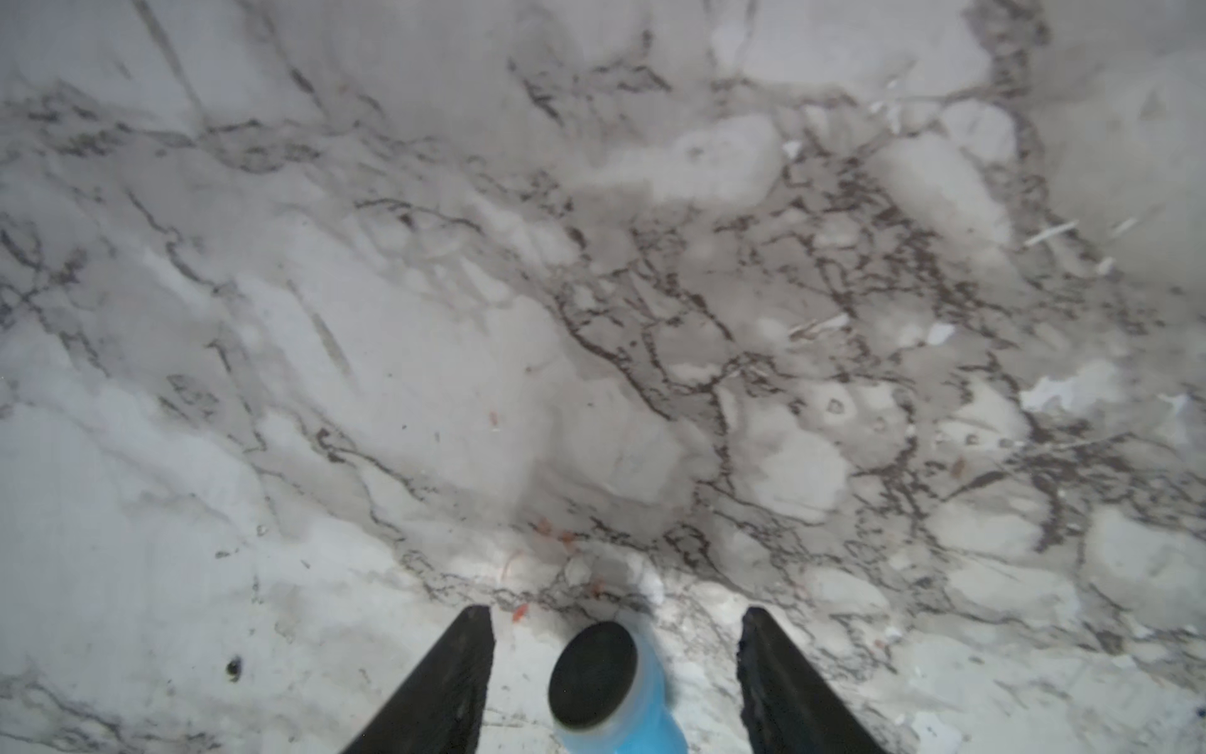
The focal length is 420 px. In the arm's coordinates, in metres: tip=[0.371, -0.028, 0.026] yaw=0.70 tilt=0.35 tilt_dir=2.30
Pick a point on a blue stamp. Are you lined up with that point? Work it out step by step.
Blue stamp: pixel (610, 692)
Going straight down, the gripper lands at: (609, 581)
Gap right in the image ≈ 0.000 m
Gap up in the image ≈ -0.016 m
Image right, in the arm's axes = (cos(yaw), sin(yaw)) = (cos(0.70), sin(0.70)) = (0.765, 0.644)
Image up, in the arm's axes = (-sin(yaw), cos(yaw)) = (-0.644, 0.765)
Move = gap right * image right + gap up * image up = 0.000 * (0.765, 0.644) + (-0.016) * (-0.644, 0.765) = (0.010, -0.012) m
New position = tip + move = (0.371, -0.028) + (0.010, -0.012) = (0.381, -0.040) m
Length of the move = sqrt(0.010^2 + (-0.012)^2) = 0.016 m
Lined up (within 0.02 m)? 0.016 < 0.02, so yes
